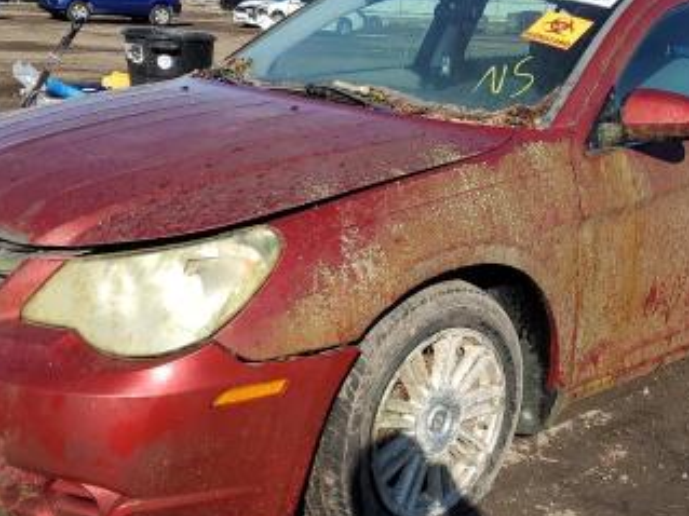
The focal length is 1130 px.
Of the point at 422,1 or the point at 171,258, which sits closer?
the point at 171,258

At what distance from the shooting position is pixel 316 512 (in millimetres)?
3049

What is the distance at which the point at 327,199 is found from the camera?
9.30 ft

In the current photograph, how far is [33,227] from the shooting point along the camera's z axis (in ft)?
8.94

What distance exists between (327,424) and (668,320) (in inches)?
59.0

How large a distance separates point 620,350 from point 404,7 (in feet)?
5.03

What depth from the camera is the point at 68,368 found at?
2.58 meters

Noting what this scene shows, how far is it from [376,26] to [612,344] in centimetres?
150

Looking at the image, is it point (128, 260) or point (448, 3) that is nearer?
point (128, 260)

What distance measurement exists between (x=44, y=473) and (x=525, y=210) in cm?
148

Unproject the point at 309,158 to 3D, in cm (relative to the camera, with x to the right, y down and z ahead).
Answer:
(-9, -26, 301)

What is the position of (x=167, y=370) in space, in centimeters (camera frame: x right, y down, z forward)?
(-40, 25, 257)

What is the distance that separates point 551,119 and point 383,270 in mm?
889

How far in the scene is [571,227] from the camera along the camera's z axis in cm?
335

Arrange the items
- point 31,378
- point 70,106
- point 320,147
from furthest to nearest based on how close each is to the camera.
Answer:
1. point 70,106
2. point 320,147
3. point 31,378

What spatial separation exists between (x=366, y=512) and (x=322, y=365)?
0.51 metres

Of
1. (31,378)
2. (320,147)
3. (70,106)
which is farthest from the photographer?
(70,106)

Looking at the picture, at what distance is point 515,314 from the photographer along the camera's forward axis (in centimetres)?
345

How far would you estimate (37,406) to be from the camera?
2.57m

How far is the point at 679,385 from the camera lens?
15.0ft

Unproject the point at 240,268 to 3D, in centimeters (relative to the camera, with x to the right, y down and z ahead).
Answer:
(-24, 3, 269)

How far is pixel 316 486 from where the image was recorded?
2987 mm
